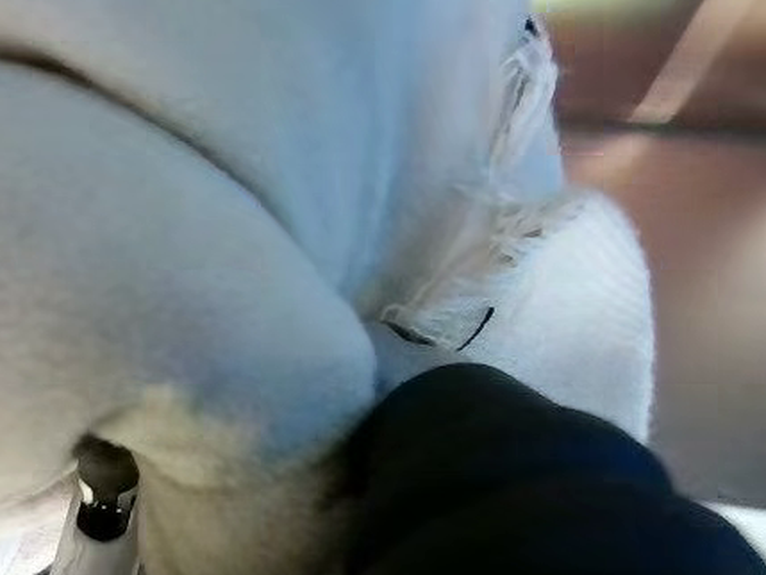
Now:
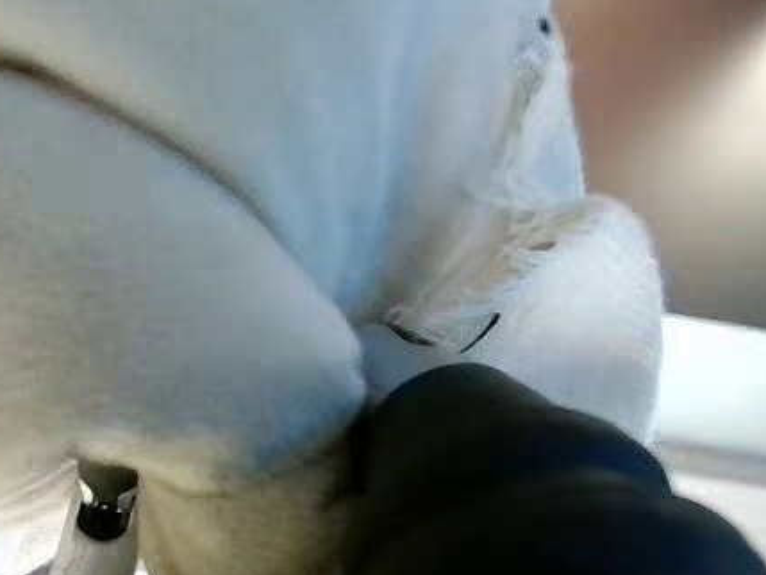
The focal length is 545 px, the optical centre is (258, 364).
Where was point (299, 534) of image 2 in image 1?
moved
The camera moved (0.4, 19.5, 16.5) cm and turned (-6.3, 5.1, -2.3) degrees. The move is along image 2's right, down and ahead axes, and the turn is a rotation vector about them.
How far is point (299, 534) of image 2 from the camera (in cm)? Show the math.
Same point in image 1: it moved, so can't triangulate
Depth by eye ≈ 6.5 cm
